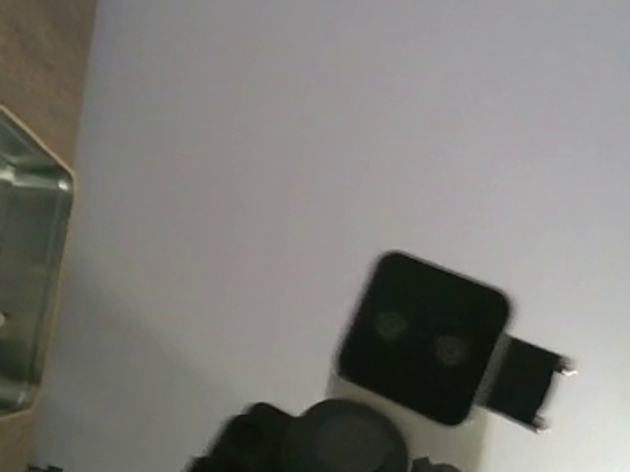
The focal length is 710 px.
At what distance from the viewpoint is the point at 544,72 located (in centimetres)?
77.7

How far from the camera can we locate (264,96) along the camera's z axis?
2.506ft

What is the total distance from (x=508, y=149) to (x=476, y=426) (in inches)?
23.95

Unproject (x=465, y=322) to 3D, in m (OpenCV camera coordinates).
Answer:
(0.042, 0.024, 0.203)

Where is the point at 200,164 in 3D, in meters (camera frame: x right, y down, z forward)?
(-0.125, -0.077, 0.754)

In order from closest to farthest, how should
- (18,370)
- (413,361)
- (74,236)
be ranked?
(413,361) → (18,370) → (74,236)

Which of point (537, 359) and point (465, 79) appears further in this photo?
point (465, 79)

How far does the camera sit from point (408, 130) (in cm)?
76.9

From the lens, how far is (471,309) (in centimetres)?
20.4

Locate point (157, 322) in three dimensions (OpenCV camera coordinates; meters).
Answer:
(-0.170, 0.092, 0.740)

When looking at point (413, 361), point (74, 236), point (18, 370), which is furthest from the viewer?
point (74, 236)

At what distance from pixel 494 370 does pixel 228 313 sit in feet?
1.854

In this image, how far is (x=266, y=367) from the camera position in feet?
2.450

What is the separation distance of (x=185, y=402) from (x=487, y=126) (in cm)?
43.5

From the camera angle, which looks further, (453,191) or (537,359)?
(453,191)

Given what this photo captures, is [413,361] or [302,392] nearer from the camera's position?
[413,361]

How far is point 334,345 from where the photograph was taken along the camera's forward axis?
0.752 metres

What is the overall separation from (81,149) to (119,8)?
16.3 cm

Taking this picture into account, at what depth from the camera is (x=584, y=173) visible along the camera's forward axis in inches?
30.18

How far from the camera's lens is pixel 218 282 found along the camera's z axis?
0.748 metres

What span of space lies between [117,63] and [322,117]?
231 mm

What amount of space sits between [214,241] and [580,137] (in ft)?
1.311

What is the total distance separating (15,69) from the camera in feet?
1.704
